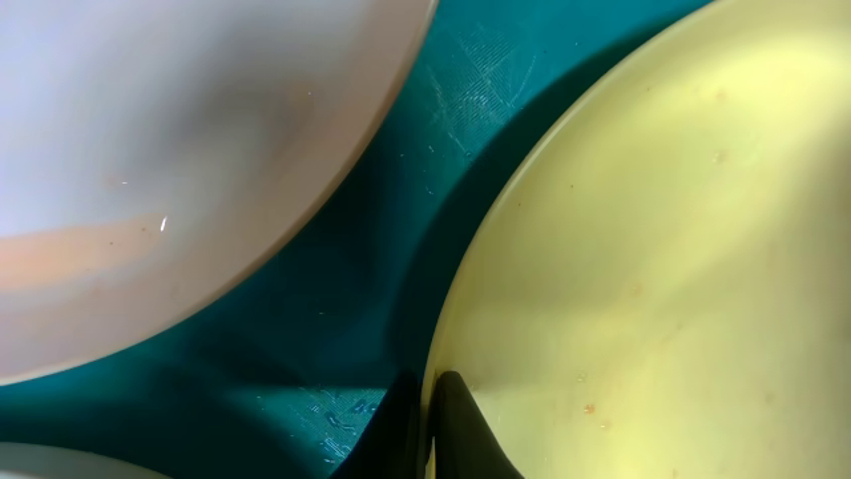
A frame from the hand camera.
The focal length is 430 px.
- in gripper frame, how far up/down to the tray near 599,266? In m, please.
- For the arm to point straight at the tray near 599,266, its up/down shift in the gripper frame is 0.023 meters up.
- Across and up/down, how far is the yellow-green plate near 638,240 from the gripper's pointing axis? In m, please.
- Move 0.050 meters to the right and 0.028 meters up.
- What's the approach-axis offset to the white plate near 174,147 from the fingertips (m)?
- Approx. 0.013 meters.
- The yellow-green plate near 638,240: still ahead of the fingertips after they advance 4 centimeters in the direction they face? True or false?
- False.
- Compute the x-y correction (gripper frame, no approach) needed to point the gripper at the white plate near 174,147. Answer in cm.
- The in-plane displacement from the gripper axis to the white plate near 174,147 amounts to 4.9 centimeters to the left and 5.2 centimeters up.
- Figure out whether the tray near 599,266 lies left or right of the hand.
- For the tray near 599,266, it's right.
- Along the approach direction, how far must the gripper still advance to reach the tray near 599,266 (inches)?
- Roughly 0.7 inches.
